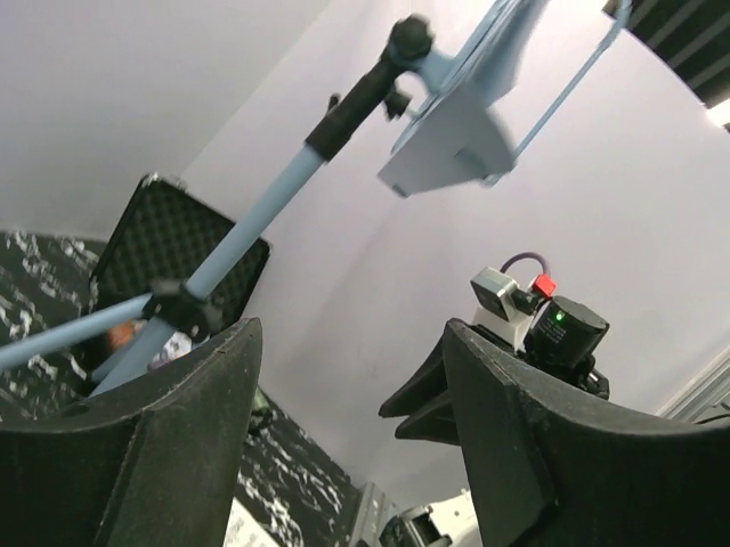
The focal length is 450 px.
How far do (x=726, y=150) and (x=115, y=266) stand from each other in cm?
104.2

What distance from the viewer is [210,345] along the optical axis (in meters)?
0.11

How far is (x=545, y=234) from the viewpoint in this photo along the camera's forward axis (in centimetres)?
82.3

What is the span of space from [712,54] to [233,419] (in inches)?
112.02

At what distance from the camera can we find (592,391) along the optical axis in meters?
0.48

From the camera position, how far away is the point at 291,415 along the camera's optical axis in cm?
91.8

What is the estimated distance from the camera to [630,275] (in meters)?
0.80

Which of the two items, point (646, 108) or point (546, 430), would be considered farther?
point (646, 108)

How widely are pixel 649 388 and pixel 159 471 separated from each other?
93.0 cm

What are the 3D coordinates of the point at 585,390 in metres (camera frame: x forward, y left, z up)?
(0.480, -0.248, -0.123)

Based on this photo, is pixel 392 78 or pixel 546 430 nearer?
pixel 546 430

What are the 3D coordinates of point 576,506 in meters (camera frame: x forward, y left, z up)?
(0.064, -0.032, -0.033)

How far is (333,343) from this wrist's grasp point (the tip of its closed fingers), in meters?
0.77

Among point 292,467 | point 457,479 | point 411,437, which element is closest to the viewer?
point 411,437

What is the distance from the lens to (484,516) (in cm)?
10.2

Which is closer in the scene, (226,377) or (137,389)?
(137,389)

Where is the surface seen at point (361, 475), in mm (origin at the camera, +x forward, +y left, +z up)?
(899, -9, -401)

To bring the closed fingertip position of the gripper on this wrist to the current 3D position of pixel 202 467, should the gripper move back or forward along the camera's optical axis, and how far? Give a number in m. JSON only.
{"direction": "back", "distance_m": 0.057}

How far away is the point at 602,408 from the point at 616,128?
0.89 meters

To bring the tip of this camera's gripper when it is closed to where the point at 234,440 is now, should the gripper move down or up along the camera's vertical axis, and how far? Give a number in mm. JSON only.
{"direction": "down", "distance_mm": 25}

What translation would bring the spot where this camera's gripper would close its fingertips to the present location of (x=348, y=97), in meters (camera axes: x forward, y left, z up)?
(0.173, 0.004, 0.148)

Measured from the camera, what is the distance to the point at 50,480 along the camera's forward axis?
0.168ft

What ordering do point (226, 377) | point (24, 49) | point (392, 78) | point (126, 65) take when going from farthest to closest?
1. point (126, 65)
2. point (24, 49)
3. point (392, 78)
4. point (226, 377)

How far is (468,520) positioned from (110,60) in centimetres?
83.1

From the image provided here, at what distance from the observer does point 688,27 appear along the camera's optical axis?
209.9 cm

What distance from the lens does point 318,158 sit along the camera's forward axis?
1.070 ft

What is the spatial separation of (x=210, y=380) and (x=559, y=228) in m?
0.83
